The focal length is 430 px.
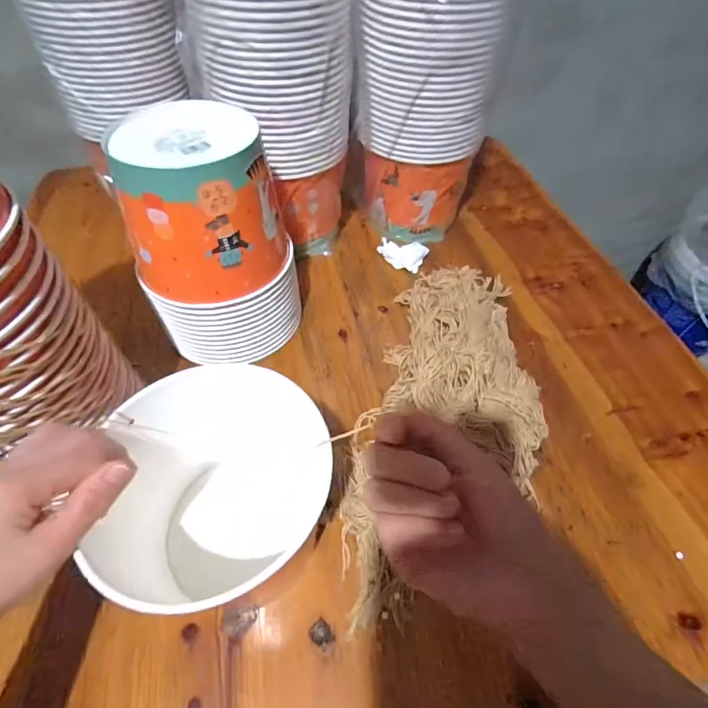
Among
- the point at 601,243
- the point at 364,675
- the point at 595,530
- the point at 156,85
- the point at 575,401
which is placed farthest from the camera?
the point at 601,243

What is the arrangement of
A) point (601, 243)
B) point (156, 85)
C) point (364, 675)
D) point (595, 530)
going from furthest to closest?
point (601, 243)
point (156, 85)
point (595, 530)
point (364, 675)

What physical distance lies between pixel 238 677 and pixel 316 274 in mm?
446

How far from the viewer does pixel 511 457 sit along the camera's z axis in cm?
38.2

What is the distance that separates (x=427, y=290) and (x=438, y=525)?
38.0cm

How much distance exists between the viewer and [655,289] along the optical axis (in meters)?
1.308

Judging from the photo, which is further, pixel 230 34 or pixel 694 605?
pixel 230 34

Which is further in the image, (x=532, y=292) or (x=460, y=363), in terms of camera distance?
(x=532, y=292)

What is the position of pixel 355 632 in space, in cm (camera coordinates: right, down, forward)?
(0.1, 21.8, 34.4)

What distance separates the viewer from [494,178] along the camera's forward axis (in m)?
0.765

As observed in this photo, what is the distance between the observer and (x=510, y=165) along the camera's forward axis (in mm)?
799

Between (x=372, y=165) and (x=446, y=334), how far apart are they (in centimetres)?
26.5

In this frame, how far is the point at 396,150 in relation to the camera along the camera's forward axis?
53.5 centimetres

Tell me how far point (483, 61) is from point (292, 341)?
0.378 meters

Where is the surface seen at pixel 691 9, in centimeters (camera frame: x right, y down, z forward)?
(84.1, -85.8, 104.7)

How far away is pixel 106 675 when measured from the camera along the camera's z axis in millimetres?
333

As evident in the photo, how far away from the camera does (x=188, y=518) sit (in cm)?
39.3

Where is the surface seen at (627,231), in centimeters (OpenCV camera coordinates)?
(88.4, -39.7, 137.9)

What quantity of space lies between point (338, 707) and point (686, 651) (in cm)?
26.7

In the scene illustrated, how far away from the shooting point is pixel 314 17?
40.6cm

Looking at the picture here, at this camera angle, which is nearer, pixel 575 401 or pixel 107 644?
pixel 107 644

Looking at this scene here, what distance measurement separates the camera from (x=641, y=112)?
124.5 cm

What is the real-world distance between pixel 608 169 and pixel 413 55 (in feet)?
4.020
